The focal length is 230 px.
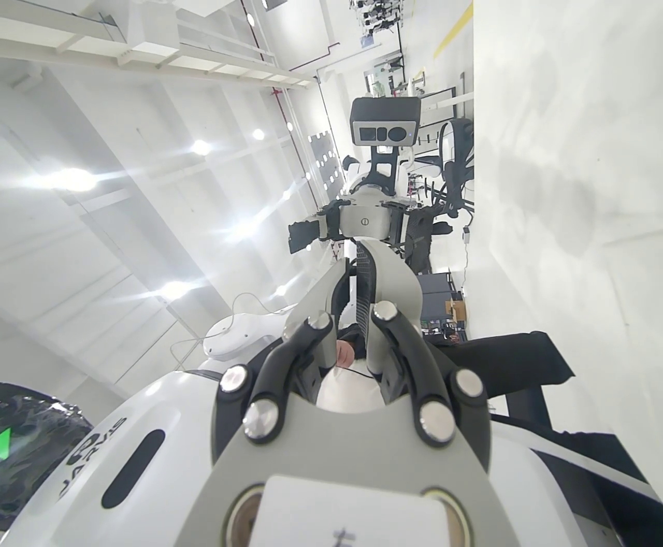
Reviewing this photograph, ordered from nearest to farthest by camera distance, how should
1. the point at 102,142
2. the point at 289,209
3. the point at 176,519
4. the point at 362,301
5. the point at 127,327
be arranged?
the point at 362,301
the point at 176,519
the point at 102,142
the point at 127,327
the point at 289,209

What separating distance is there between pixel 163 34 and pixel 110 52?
2.525 ft

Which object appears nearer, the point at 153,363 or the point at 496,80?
the point at 496,80

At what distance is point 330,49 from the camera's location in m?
5.562

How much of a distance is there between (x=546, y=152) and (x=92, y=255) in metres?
5.157

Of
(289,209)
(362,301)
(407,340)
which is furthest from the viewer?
(289,209)

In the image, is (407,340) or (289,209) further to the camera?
(289,209)

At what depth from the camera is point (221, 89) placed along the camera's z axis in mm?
4813

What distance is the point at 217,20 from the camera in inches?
180.81

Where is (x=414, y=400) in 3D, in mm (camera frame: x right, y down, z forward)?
(17, 40, 63)

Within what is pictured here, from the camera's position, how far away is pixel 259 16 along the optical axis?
17.906 feet

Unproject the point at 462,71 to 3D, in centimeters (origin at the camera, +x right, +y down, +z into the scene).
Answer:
(122.3, -202.6, 253.1)

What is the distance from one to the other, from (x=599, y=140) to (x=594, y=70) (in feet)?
0.143

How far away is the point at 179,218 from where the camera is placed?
4.044 meters

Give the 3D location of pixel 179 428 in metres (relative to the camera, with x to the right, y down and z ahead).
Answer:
(-0.228, 0.229, 0.307)

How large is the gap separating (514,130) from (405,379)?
311 mm

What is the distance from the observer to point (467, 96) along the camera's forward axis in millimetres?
2228

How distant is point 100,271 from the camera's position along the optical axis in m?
3.498

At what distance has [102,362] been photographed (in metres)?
3.516

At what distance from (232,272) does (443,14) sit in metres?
5.284

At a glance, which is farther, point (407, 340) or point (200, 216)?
point (200, 216)

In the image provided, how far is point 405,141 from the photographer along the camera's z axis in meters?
0.230

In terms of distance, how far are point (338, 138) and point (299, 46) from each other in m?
2.182
